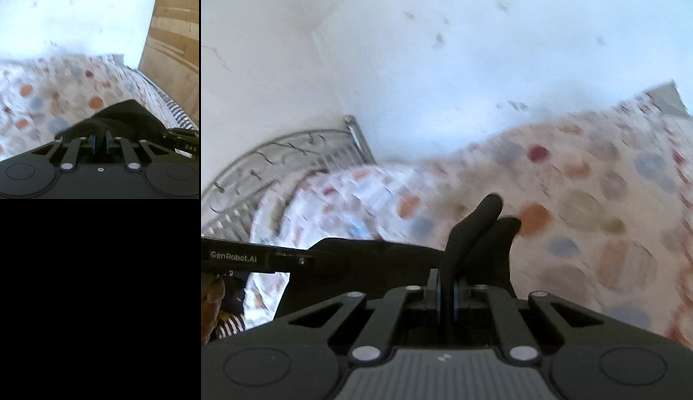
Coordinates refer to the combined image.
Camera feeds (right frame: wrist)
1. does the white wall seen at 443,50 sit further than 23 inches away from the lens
Yes.
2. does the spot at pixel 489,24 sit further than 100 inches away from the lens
No.
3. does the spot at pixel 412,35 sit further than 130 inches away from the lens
No.
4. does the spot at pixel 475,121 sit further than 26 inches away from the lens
Yes.
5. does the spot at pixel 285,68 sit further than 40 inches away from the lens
Yes.
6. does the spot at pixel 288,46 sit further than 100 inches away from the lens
No.
